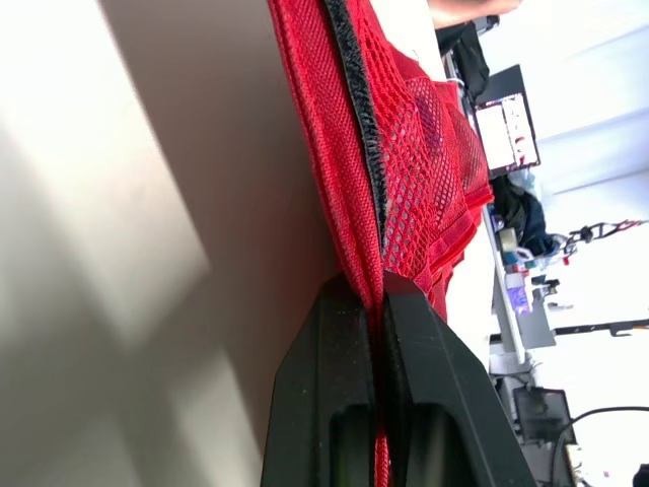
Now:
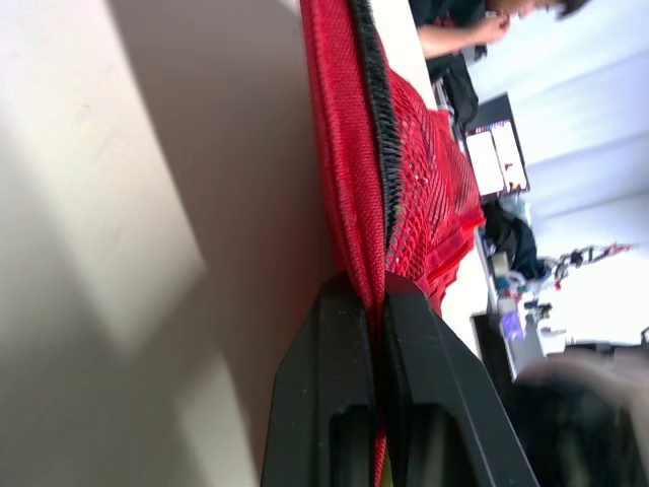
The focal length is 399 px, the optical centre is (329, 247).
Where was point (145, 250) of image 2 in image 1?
[146, 244]
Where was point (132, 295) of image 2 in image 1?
[134, 290]
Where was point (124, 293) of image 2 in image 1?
[126, 289]
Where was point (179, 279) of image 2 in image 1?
[181, 272]
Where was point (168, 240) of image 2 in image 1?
[169, 233]
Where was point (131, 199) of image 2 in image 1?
[130, 193]
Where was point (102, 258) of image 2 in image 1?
[103, 254]
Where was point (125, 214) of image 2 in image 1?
[124, 209]
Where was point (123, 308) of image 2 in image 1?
[125, 304]
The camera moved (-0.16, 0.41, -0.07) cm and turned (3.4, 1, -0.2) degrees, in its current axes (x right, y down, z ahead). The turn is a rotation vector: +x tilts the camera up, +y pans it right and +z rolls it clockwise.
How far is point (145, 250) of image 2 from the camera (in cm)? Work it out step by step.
Match in image 1: (146, 244)
Lens distortion: small
With the camera's turn undone = (146, 244) rotated by (-3.4, -1, 0.2) degrees = (137, 267)
Parallax in y = 267 - 250 = 17 px
Pixels from centre = 267 - 247 = 20 px
Depth = (focal length * move down - pixels from centre * move ahead) / parallax = (399 * 0.41 - 20 * (-0.07)) / 17 = (163.59 - (-1.4)) / 17 = 164.99 / 17 = 9.7 cm
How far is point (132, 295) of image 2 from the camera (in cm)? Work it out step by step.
Match in image 1: (134, 290)
Lens distortion: small
With the camera's turn undone = (134, 290) rotated by (-3.4, -1, 0.2) degrees = (123, 314)
Parallax in y = 314 - 295 = 19 px
Pixels from centre = 314 - 247 = 67 px
Depth = (focal length * move down - pixels from centre * move ahead) / parallax = (399 * 0.41 - 67 * (-0.07)) / 19 = (163.59 - (-4.69)) / 19 = 168.28 / 19 = 8.9 cm
